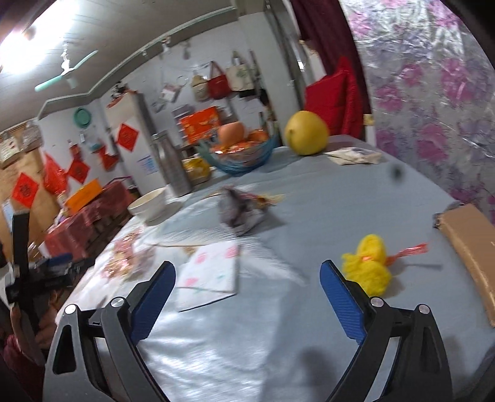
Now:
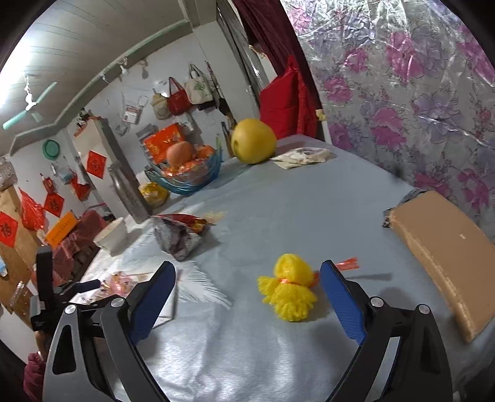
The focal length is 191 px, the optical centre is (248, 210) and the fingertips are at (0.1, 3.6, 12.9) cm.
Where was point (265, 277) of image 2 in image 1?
[350, 254]
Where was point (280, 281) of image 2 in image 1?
[362, 259]
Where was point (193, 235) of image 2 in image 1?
[256, 211]
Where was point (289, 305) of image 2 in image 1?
[371, 281]
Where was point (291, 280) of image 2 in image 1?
[375, 258]
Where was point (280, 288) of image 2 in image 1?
[365, 264]
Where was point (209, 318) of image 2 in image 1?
[280, 294]
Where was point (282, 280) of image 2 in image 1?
[365, 258]
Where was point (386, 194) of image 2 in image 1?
[434, 201]
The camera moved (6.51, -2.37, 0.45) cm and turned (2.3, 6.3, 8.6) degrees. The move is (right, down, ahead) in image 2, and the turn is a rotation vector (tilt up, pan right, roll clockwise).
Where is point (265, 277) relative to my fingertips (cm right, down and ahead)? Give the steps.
Same point in image 1: (350, 254)
Lens distortion: too large to triangulate
Estimated depth ≈ 16.4 cm
Right of the camera ≈ 1.5 cm
Down from the camera ≈ 6.1 cm
Offset = (right, down, depth) - fingertips = (1.5, 6.1, 16.4) - (0.1, 3.6, 12.9) = (1.4, 2.5, 3.5) cm
If I closed now, would that point be between the fingertips? no
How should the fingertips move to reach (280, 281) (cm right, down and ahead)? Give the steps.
Same point in image 1: (362, 259)
Lens distortion: too large to triangulate
Estimated depth ≈ 15.6 cm
Right of the camera ≈ 2.7 cm
Down from the camera ≈ 6.2 cm
Offset = (right, down, depth) - fingertips = (2.7, 6.2, 15.6) - (0.1, 3.6, 12.9) = (2.6, 2.6, 2.7) cm
If I closed now, would that point be between the fingertips? no
